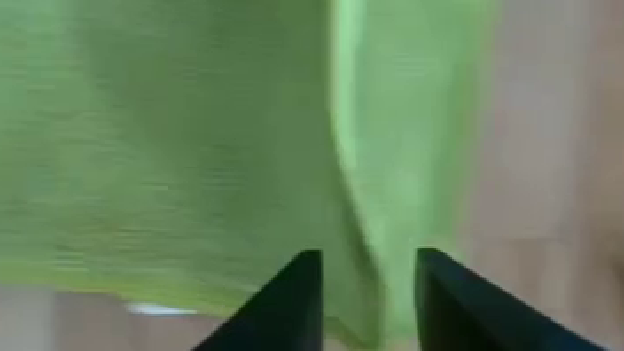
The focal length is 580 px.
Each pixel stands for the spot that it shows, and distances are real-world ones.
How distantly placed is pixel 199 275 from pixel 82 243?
30 mm

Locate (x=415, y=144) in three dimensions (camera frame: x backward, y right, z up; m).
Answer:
(-0.146, 0.026, 0.008)

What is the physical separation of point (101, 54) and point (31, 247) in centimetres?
5.0

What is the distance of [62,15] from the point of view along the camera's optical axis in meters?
0.14

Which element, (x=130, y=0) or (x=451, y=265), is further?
(x=130, y=0)

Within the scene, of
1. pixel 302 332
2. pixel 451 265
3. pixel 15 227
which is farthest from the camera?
pixel 15 227

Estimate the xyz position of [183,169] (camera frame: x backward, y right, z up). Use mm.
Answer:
(-142, -32, 2)

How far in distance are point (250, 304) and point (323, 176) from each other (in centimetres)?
6.7

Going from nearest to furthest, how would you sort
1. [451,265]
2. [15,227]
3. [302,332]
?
[302,332]
[451,265]
[15,227]

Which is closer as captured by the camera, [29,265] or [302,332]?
[302,332]

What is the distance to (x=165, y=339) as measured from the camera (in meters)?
0.14

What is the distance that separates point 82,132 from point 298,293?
8.2 cm

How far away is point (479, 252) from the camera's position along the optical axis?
5.86 inches

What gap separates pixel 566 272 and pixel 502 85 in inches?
2.03

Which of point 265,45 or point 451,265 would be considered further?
point 265,45

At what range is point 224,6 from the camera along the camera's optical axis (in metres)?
0.14

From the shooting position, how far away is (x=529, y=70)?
148 millimetres

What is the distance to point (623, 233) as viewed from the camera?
152 mm

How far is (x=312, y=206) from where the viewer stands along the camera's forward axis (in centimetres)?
14.5

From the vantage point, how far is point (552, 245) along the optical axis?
15.0 cm

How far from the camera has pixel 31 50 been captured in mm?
139

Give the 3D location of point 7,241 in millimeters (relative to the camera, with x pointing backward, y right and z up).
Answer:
(-140, -74, -16)

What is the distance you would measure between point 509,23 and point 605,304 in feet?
0.26
